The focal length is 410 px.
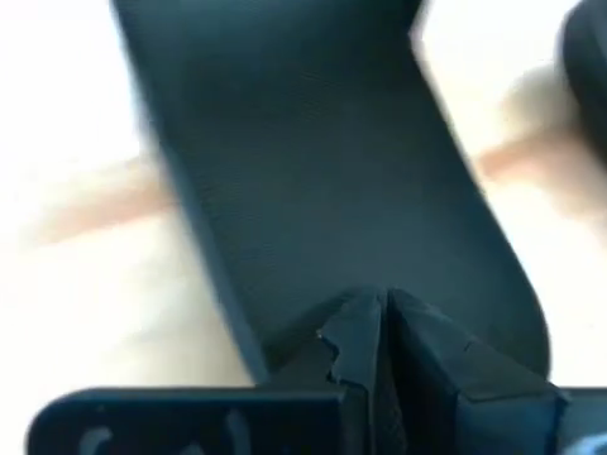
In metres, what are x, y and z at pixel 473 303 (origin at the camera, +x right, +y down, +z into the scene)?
(0.054, 0.024, 0.124)

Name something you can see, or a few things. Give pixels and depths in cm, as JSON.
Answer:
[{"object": "black slide", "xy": [318, 178], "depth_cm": 13.1}]

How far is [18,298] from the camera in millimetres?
115

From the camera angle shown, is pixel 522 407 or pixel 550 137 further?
pixel 550 137

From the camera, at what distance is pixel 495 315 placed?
0.12 metres

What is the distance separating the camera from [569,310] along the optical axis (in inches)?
5.52

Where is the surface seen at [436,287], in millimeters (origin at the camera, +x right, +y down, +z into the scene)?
(41, 19, 123)

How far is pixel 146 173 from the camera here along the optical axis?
134 mm

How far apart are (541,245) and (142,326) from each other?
0.465ft

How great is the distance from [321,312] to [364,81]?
88 millimetres

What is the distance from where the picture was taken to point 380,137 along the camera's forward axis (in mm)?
143

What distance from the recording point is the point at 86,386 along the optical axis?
108mm

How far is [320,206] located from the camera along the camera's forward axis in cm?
12.8

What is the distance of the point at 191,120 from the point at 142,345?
0.223 ft

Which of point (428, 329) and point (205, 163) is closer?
point (428, 329)

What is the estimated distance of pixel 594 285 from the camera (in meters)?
0.15

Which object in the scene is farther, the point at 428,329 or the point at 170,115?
the point at 170,115

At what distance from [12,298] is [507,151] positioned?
7.05 inches
